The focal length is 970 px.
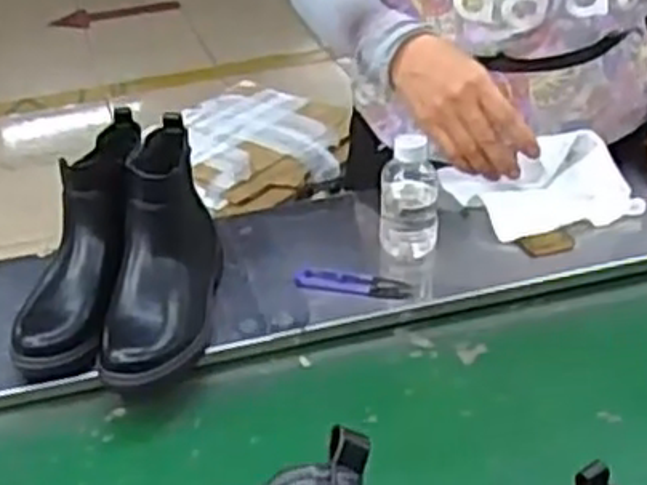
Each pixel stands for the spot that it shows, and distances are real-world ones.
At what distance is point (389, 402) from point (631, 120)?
0.507 m

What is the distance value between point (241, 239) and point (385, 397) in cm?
27.0

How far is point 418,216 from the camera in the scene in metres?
1.044

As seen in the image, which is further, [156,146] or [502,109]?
[156,146]

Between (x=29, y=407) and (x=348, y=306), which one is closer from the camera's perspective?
(x=29, y=407)

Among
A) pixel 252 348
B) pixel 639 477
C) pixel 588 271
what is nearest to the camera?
pixel 639 477

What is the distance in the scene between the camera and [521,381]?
935 millimetres

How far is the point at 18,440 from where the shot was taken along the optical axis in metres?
0.869

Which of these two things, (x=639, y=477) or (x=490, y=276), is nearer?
(x=639, y=477)

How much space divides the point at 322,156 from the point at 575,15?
51.1 cm

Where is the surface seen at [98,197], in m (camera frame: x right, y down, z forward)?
(-0.220, -0.044, 0.932)

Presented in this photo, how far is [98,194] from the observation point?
3.056ft

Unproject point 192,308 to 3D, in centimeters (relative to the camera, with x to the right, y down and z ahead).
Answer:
(-12.9, 6.5, 94.9)

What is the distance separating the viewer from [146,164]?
93.8 cm

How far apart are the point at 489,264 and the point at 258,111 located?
61.0 cm

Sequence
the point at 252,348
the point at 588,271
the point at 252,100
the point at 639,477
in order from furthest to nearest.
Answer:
the point at 252,100 > the point at 588,271 > the point at 252,348 > the point at 639,477

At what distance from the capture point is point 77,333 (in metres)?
0.907

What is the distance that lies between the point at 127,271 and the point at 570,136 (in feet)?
1.733

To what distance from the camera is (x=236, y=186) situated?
4.564ft

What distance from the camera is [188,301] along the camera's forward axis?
37.27 inches

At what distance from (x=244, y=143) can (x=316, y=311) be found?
1.762 ft

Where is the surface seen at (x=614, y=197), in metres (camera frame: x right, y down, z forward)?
(0.321, -0.051, 1.115)

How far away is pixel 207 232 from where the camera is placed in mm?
1003
